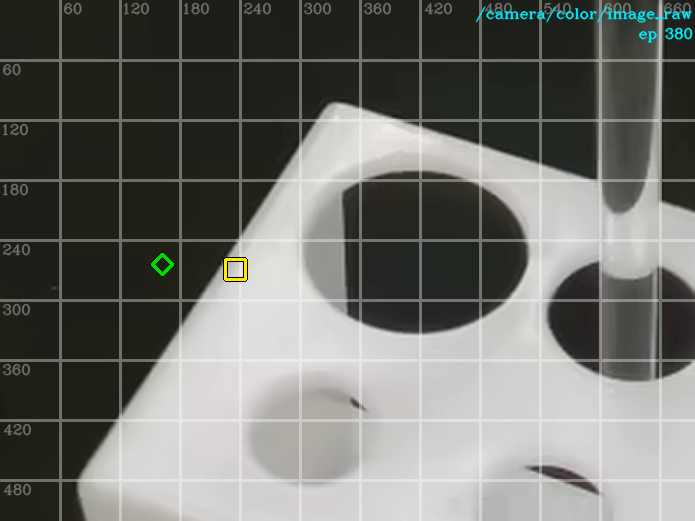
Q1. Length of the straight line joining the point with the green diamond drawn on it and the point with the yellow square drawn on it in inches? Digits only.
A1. 4.4

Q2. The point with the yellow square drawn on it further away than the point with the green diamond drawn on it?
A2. no

